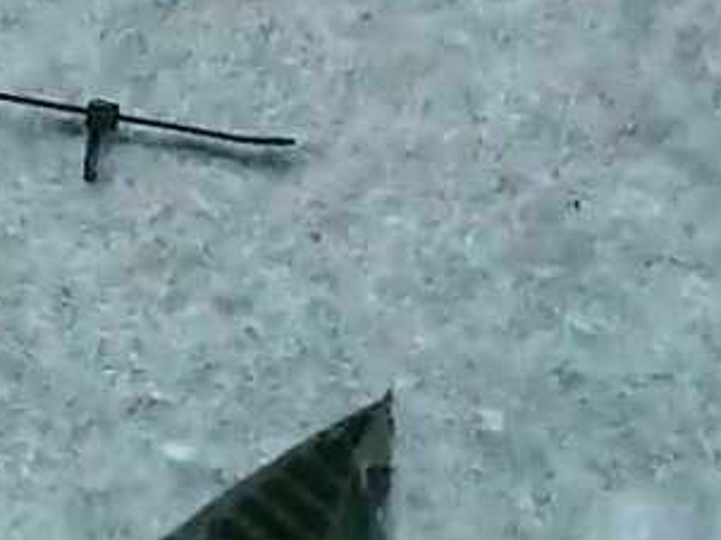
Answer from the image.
**Question:** At what distance from the camera does pixel (180, 514) appear?
A: 27.4 cm
B: 18.2 cm
**Answer:** B

**Question:** So is pixel (717, 96) further from the camera than 10 cm, would you say?
A: Yes
B: No
**Answer:** A

**Question:** So how far is pixel (344, 223) from pixel (533, 65)?
A: 2.4 cm
B: 7.0 cm
C: 12.0 cm
D: 4.1 cm
**Answer:** D

**Question:** Can you tell how far pixel (349, 201) is from the camera?
A: 6.4 cm
B: 10.8 cm
C: 18.2 cm
D: 3.8 cm
**Answer:** C

**Question:** In this photo, does pixel (44, 149) lie less than 8 cm from the point the shot was taken from?
A: No
B: Yes
**Answer:** A

**Question:** please estimate depth for pixel (660, 242)
A: 17.1 cm
B: 10.1 cm
C: 3.5 cm
D: 5.9 cm
**Answer:** A

**Question:** I'd like the distance from the camera to pixel (533, 65).
A: 17.8 cm
B: 5.3 cm
C: 11.9 cm
D: 8.0 cm
**Answer:** A

